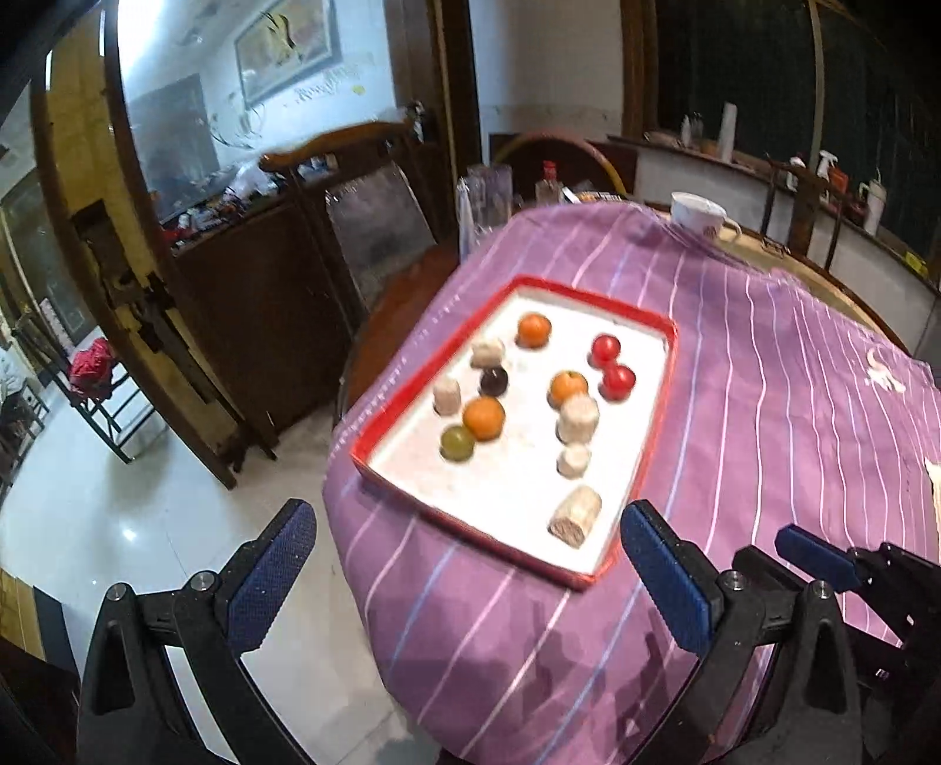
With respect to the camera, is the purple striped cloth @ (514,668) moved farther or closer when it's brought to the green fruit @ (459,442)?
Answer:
Farther.
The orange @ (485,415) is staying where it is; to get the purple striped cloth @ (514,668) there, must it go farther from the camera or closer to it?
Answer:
Farther.
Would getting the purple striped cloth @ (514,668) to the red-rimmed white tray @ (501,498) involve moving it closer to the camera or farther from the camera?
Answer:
Farther.
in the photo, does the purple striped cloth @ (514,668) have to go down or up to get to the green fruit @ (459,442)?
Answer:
Up.
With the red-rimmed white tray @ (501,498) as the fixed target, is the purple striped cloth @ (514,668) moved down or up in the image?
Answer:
Up.
